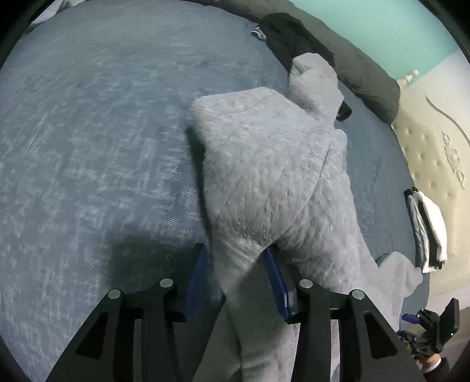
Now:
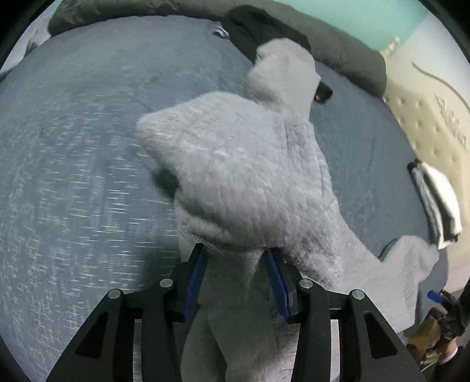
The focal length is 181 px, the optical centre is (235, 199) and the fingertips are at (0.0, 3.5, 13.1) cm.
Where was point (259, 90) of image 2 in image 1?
[302, 98]
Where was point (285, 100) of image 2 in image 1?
[322, 112]
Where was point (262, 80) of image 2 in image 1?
[304, 90]
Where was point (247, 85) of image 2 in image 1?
[290, 91]
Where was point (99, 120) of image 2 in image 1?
[150, 86]
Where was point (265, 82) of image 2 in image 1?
[307, 92]
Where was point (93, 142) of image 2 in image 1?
[144, 106]
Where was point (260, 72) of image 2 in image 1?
[303, 82]
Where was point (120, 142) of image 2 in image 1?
[175, 112]
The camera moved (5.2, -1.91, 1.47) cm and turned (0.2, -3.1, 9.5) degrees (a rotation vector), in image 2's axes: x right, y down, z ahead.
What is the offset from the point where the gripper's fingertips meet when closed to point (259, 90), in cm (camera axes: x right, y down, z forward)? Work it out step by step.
Match in image 1: (302, 98)
Lens distortion: too large to triangulate
Depth by eye: about 19.4 cm
Right of the camera: about 3.0 cm
Down from the camera: about -13.6 cm
Offset = (right, down, depth) - fingertips = (3.0, -13.6, 19.4) - (0.0, 3.5, 13.1) = (3.0, -17.1, 6.3) cm
If I closed now, would that point be between the fingertips? no
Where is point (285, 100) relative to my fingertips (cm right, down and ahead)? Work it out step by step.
Match in image 1: (322, 112)
Lens distortion: too large to triangulate
Depth by eye: about 19.6 cm
Right of the camera: about 6.3 cm
Down from the camera: about -12.4 cm
Offset = (right, down, depth) - fingertips = (6.3, -12.4, 19.6) - (0.0, 3.5, 13.1) = (6.3, -15.9, 6.5) cm
If I closed now, would that point be between the fingertips? no
